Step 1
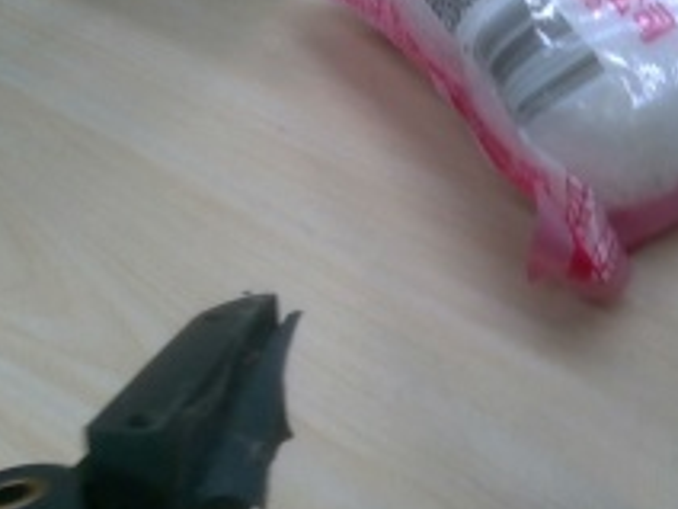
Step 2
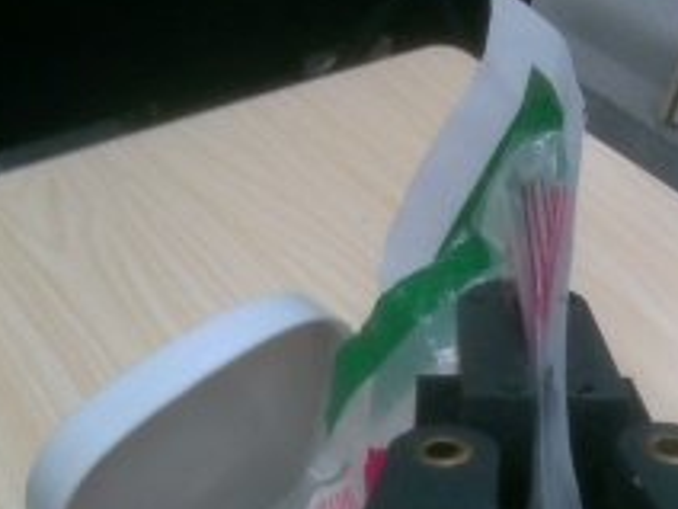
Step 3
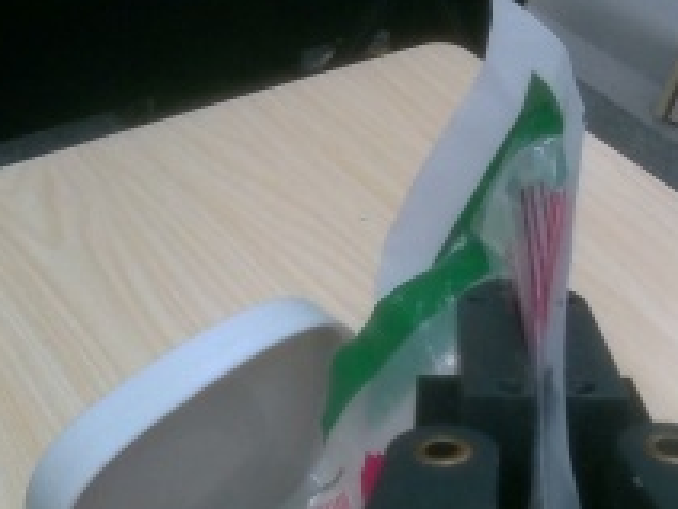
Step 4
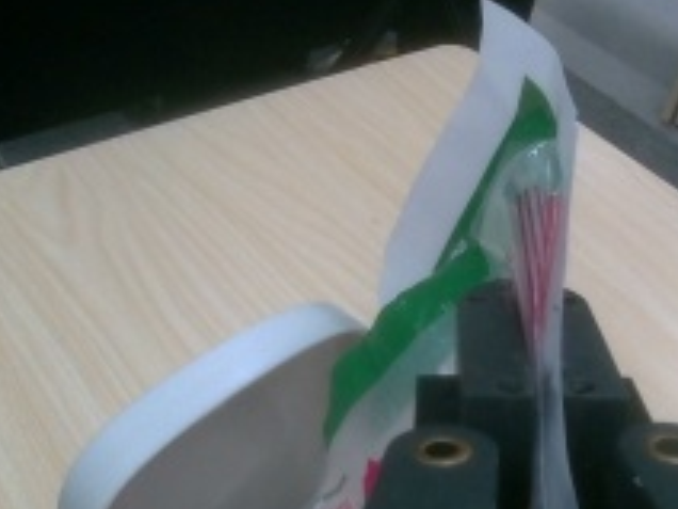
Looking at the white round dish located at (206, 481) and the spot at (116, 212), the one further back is the spot at (116, 212).
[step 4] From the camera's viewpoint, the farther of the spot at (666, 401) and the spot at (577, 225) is the spot at (577, 225).
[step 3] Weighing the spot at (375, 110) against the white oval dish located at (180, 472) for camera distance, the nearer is the white oval dish located at (180, 472).
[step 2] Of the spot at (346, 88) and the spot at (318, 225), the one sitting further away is the spot at (346, 88).
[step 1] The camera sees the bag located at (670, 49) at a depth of 13.7 centimeters.
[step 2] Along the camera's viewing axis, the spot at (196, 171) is 45.9 centimeters out.
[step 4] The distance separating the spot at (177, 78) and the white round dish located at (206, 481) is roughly 95.3 centimeters.
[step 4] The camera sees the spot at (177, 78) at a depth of 102.6 centimeters.
